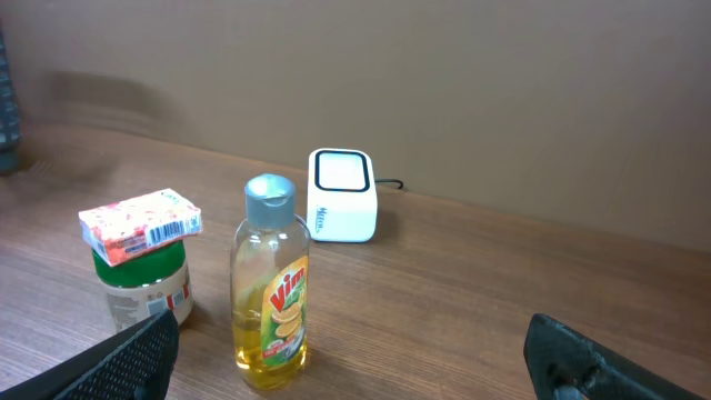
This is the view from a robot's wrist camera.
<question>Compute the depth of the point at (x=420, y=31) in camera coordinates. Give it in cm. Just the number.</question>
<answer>53.3</answer>
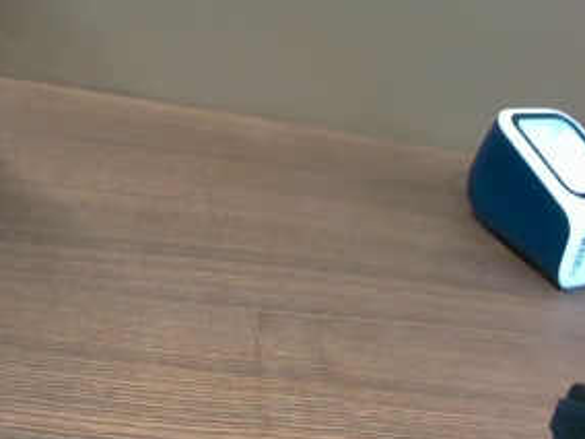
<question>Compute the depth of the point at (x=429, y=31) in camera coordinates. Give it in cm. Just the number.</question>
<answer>61.0</answer>
